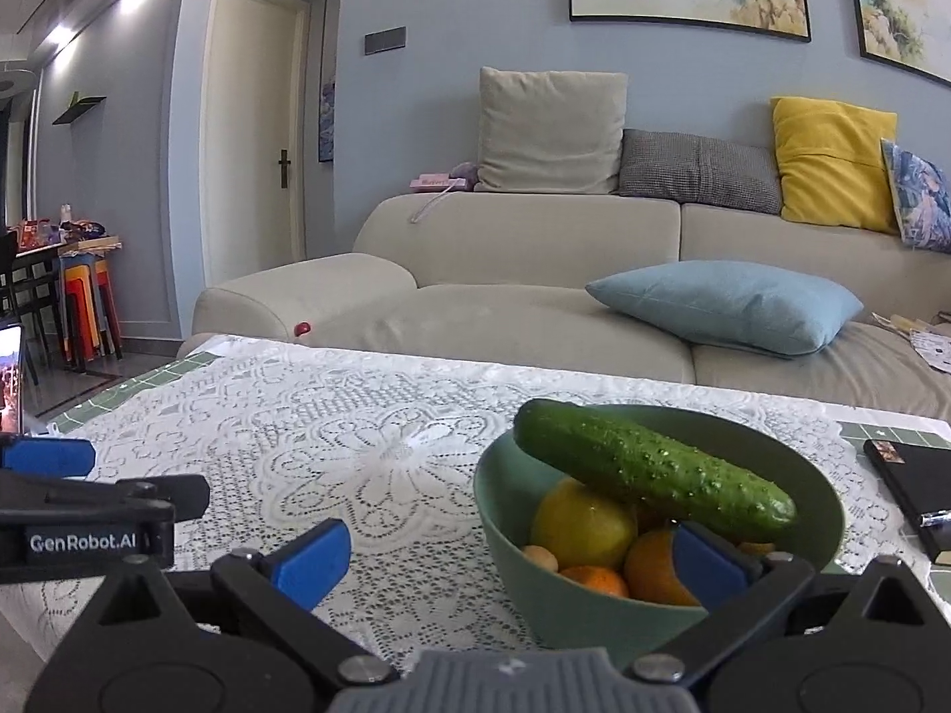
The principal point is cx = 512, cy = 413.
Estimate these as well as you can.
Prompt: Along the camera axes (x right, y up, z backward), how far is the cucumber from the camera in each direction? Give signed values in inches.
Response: (1.9, -0.9, -9.3)

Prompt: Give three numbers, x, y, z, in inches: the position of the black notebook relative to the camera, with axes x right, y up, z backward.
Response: (15.8, -2.9, -13.9)

